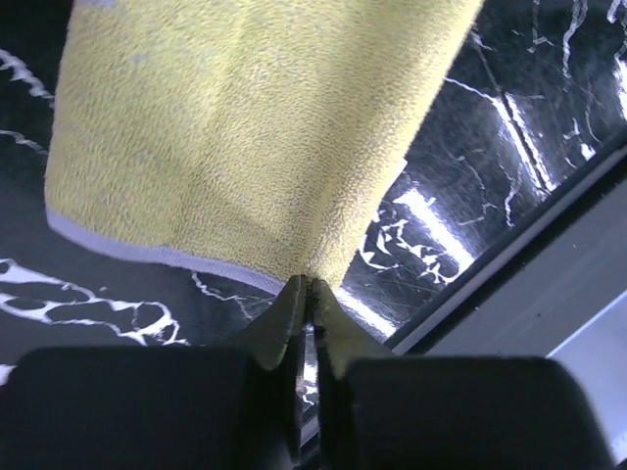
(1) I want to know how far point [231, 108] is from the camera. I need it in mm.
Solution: 134 mm
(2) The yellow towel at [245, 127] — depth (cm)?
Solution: 13.8 cm
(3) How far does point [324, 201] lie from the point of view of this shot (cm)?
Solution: 14.6 cm
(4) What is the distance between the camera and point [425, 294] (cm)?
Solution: 24.7 cm
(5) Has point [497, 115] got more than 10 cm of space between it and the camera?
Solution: yes
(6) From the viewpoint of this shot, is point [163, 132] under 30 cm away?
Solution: yes
